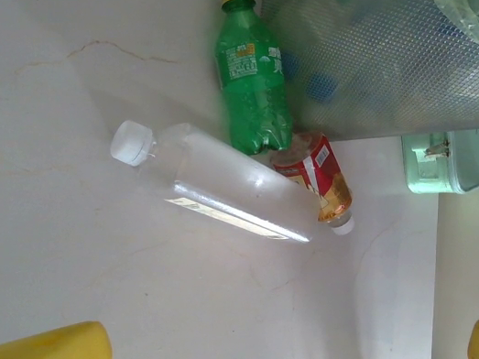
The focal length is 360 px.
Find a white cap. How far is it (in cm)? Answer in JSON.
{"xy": [132, 142], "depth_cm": 25.3}
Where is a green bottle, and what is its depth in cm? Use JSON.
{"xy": [248, 50], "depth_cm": 31.8}
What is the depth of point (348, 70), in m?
0.321
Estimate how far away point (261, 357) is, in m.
0.390
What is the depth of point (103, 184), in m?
0.276
